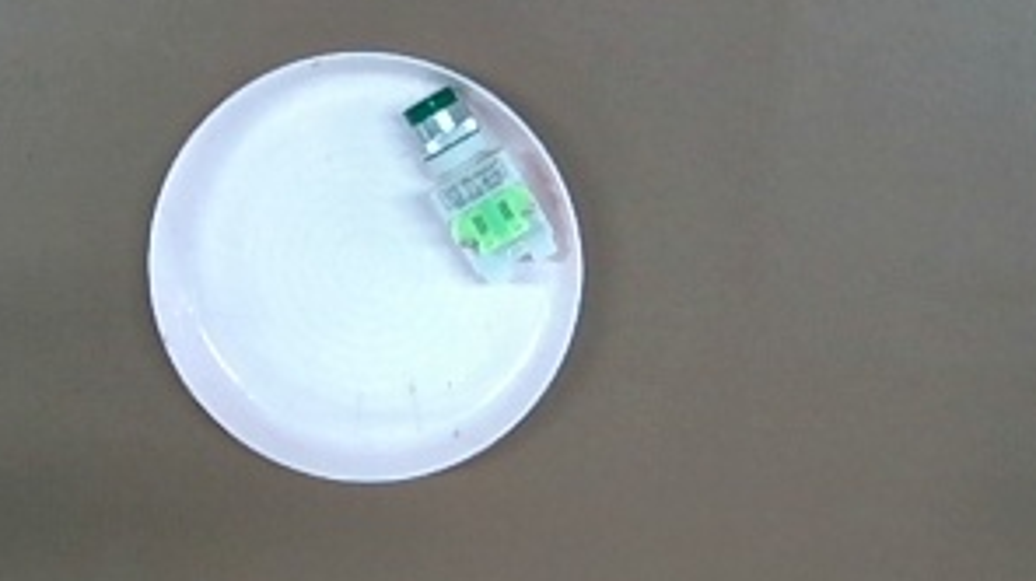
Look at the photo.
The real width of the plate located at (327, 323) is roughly 0.19 m.
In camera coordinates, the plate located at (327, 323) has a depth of 0.60 m.
